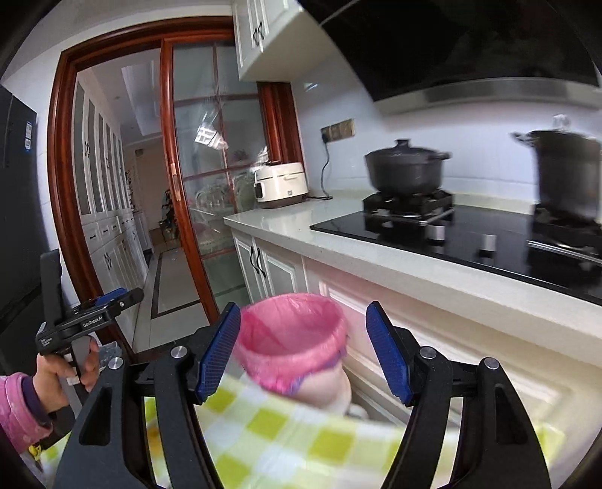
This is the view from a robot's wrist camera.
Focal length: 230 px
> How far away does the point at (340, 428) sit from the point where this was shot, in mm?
275 millimetres
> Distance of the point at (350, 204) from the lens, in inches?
37.2 inches
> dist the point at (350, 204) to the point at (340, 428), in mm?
827 millimetres
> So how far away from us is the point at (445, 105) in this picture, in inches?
24.0 inches
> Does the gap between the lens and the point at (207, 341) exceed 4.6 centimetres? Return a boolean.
True
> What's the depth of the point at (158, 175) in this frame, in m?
4.464 metres
